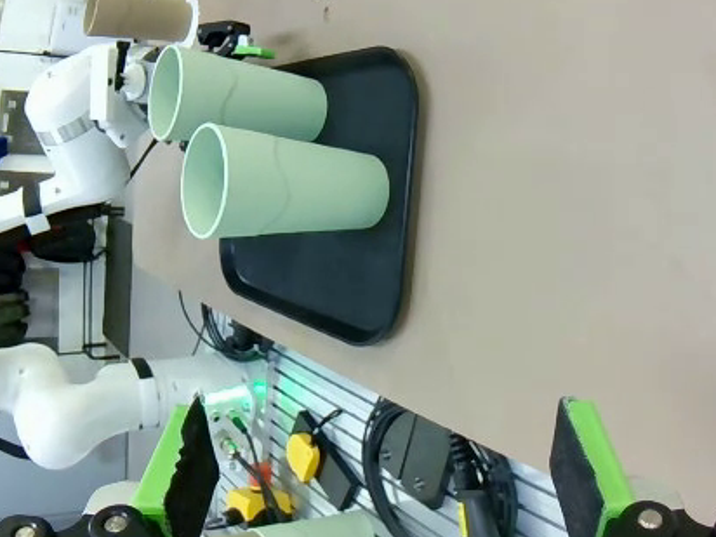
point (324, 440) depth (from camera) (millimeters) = 863
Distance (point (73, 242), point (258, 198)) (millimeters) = 3809
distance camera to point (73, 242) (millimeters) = 3814
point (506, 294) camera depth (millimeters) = 437
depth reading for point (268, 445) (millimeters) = 988
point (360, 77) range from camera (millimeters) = 565
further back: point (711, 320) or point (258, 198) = point (258, 198)
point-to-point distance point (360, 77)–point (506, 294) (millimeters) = 256
